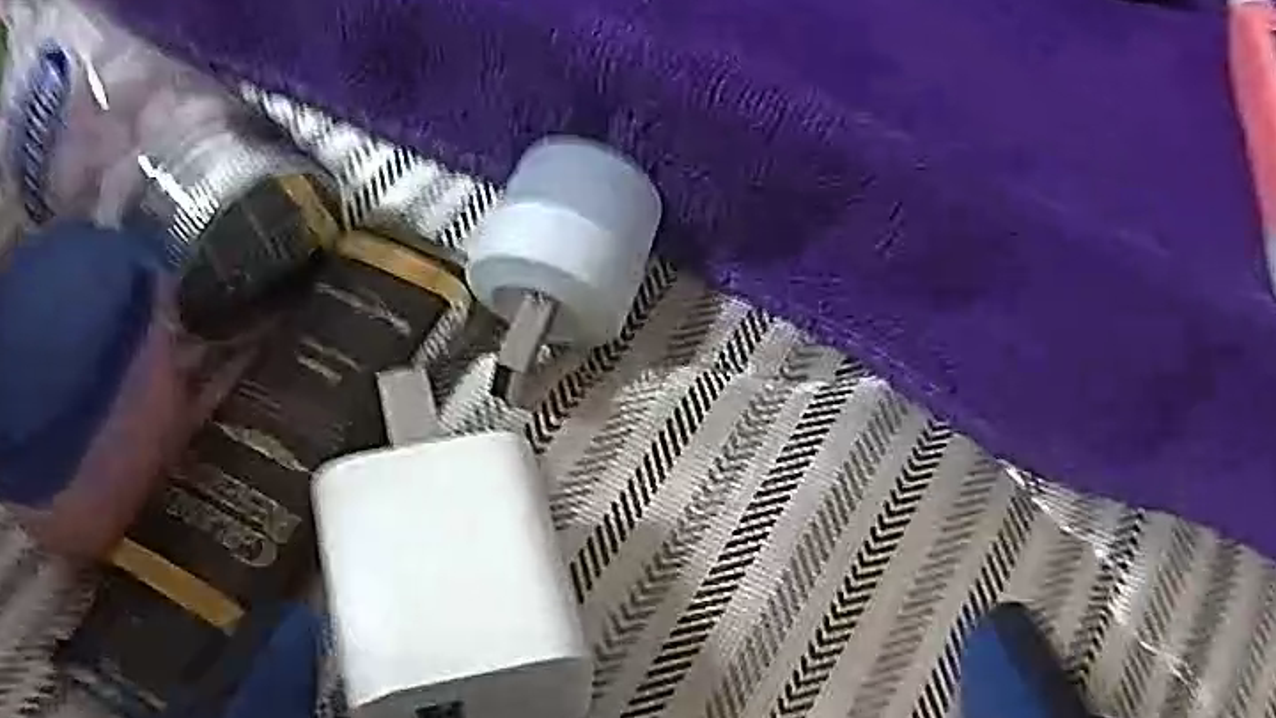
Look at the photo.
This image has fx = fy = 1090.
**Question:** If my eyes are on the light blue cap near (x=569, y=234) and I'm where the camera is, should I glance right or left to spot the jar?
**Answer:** left

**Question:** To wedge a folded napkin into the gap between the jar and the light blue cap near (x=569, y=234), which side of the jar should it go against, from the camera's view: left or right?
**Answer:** right

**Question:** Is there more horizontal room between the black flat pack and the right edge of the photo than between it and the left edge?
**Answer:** yes

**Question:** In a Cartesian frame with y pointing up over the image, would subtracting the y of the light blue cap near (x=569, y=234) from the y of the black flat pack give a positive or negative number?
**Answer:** negative

